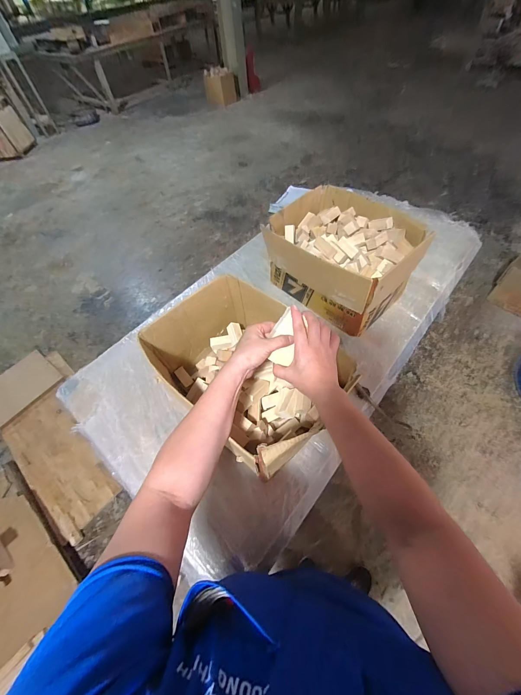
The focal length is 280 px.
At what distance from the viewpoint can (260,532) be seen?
55.1 centimetres

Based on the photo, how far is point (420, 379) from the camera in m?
1.562

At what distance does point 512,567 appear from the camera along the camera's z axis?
3.474 ft

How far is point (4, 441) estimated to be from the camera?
1.504m

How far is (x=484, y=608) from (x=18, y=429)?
2.000 metres

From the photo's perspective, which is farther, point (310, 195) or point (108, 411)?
point (310, 195)

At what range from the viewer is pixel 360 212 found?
2.743 feet

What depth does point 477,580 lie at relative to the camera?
23.4 cm

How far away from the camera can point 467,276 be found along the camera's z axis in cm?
201.3

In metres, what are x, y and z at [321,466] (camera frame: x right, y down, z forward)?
(0.138, 0.268, 0.632)

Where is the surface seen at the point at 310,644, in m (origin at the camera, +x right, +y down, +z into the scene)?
(0.039, 0.229, 0.216)

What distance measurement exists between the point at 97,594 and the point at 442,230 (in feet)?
4.399

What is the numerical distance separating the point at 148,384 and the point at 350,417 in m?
0.559

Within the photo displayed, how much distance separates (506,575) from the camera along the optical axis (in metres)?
1.048

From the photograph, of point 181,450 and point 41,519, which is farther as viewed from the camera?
point 41,519

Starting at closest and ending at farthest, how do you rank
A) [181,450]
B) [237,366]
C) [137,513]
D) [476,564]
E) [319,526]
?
1. [476,564]
2. [137,513]
3. [181,450]
4. [237,366]
5. [319,526]

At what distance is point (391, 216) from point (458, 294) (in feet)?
4.757

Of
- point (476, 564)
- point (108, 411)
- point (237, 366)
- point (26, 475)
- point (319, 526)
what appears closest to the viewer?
point (476, 564)

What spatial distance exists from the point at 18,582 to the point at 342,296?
5.023 ft

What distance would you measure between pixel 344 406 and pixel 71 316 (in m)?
2.235

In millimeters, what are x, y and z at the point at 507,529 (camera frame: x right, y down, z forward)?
(993, 734, 1125)

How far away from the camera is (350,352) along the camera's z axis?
0.772 metres

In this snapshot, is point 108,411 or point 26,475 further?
point 26,475
